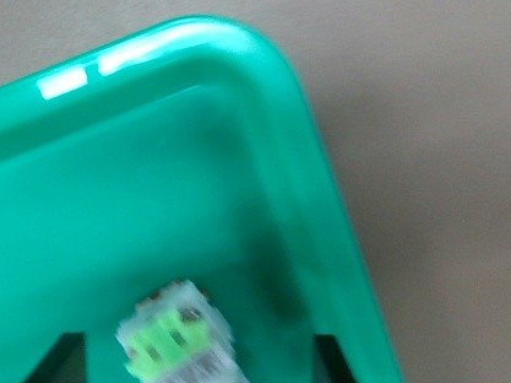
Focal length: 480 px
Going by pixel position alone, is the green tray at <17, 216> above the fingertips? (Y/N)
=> Y.
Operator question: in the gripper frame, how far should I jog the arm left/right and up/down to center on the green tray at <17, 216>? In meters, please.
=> You'd move 0.077 meters to the left and 0.041 meters up.
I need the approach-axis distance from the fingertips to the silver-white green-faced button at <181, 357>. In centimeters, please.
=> 2.1 centimeters forward.
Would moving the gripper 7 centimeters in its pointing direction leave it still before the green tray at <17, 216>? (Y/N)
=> N
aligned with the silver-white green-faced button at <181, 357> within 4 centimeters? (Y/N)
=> Y
